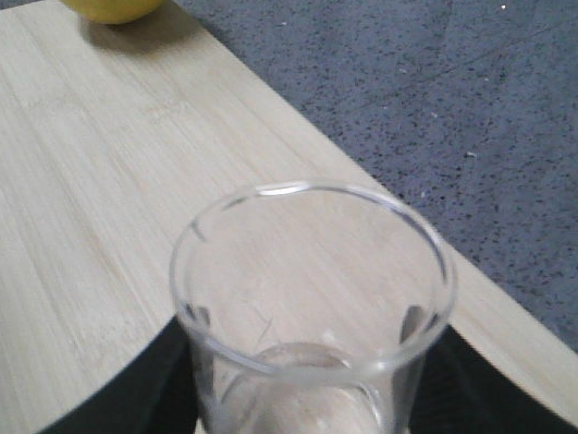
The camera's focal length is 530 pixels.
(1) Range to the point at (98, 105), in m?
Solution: Depth: 0.23 m.
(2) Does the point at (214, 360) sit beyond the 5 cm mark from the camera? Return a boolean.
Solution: True
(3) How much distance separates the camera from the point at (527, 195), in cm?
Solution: Roughly 21 cm.
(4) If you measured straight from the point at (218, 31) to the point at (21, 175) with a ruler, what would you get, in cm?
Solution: 15 cm
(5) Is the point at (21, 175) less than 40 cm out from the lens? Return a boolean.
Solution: True
